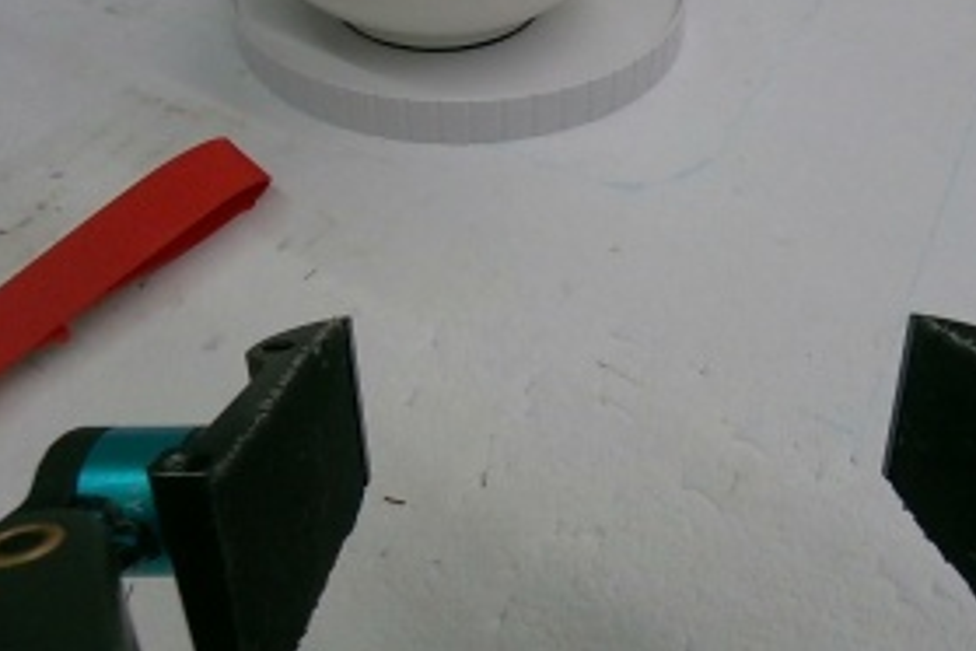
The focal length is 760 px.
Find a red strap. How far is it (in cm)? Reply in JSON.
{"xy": [208, 183], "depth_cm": 20.3}
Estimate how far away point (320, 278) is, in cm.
20.7
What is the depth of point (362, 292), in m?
0.205
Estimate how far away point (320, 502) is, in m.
0.095
